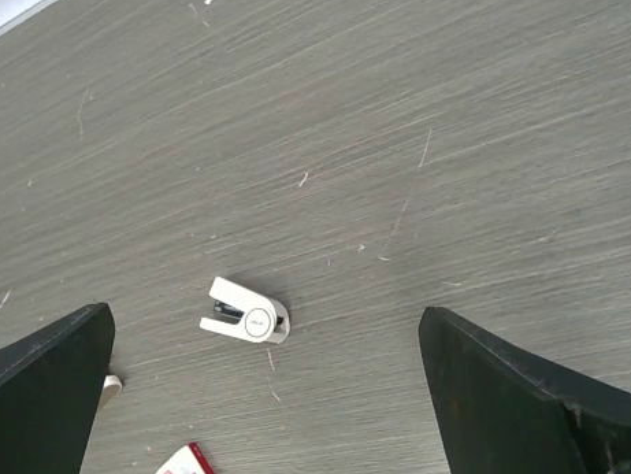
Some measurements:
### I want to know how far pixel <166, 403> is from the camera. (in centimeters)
Roughly 41.8 centimeters from the viewpoint.

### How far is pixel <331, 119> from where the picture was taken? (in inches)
Depth: 16.3 inches.

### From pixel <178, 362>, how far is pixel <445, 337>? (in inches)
Estimated: 13.1 inches.

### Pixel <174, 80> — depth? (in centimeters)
Maybe 48.6 centimeters.

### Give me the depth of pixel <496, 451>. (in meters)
It's about 0.102 meters away.

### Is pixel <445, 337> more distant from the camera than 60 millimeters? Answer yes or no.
Yes

